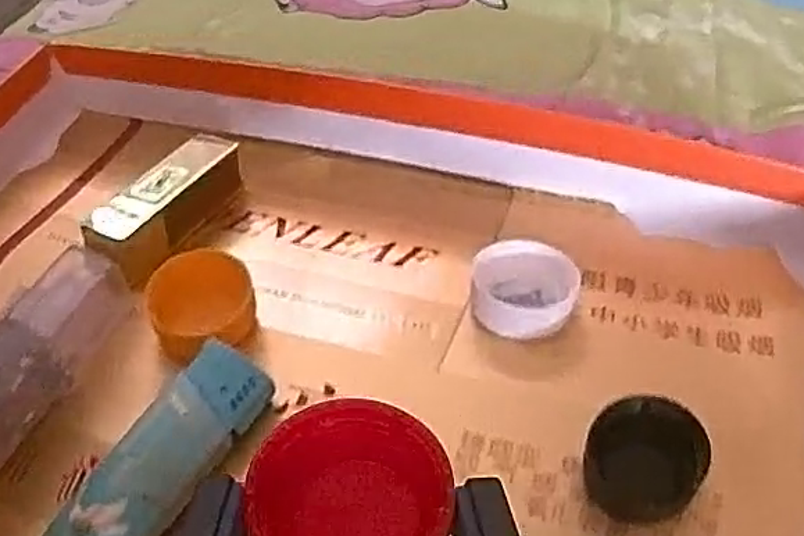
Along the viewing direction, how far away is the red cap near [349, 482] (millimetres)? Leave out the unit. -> 127
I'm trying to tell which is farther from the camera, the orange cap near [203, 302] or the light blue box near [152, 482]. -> orange cap
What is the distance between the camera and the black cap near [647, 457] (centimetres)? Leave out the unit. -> 18.9
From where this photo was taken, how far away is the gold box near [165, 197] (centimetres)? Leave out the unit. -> 25.8
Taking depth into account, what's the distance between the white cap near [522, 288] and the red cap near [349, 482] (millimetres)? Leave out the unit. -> 121
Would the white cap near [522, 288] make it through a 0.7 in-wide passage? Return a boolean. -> False
